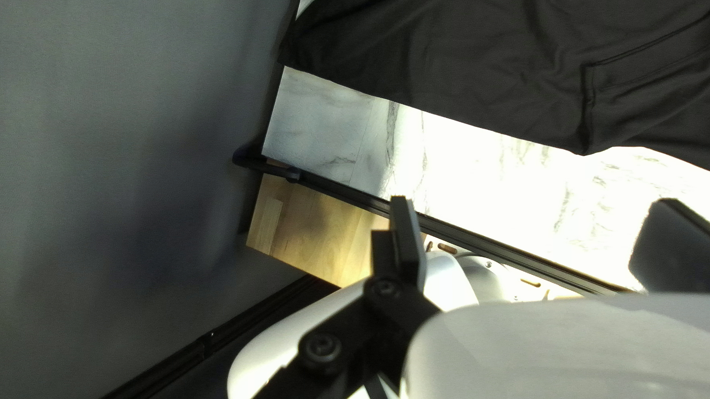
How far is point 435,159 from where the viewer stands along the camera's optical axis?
1.851ft

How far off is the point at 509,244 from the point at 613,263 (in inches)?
4.98

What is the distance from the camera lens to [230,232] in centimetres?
70.3

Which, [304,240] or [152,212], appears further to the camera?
[304,240]

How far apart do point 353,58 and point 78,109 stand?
34.9 centimetres

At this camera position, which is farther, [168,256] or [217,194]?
[217,194]

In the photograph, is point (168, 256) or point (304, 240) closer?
point (168, 256)

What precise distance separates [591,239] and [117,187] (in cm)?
58.3

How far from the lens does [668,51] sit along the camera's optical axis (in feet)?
1.49

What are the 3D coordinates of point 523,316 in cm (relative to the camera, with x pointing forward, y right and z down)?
(7.3, 3.1, 2.0)

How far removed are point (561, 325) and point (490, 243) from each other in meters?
0.51

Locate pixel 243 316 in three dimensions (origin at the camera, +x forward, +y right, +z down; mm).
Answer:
(853, -243, 230)

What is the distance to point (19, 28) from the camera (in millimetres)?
319

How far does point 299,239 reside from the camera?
0.66 m

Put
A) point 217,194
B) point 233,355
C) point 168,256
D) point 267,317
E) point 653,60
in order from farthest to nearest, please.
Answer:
1. point 267,317
2. point 233,355
3. point 217,194
4. point 168,256
5. point 653,60

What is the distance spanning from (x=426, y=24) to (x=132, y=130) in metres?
0.39

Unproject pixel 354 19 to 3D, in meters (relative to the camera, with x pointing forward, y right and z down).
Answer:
(0.567, -0.003, -0.270)

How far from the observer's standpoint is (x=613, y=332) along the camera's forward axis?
0.07 metres

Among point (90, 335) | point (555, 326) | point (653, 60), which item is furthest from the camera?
point (90, 335)

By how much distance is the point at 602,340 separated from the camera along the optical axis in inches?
2.69

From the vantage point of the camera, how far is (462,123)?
1.793 ft

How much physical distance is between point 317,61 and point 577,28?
0.34 meters

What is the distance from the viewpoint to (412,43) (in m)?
0.55
